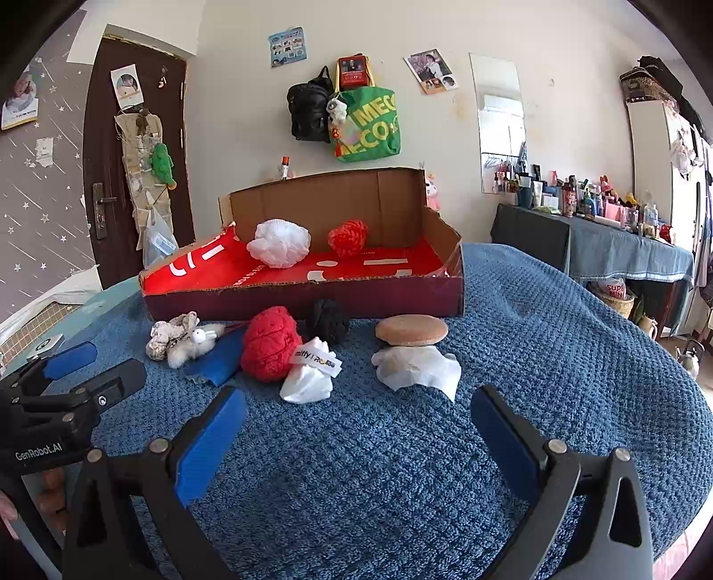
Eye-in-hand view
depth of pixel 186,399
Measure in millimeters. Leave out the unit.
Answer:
157
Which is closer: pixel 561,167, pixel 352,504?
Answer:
pixel 352,504
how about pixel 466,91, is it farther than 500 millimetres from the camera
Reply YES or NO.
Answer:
YES
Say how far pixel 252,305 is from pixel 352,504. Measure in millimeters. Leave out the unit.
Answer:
197
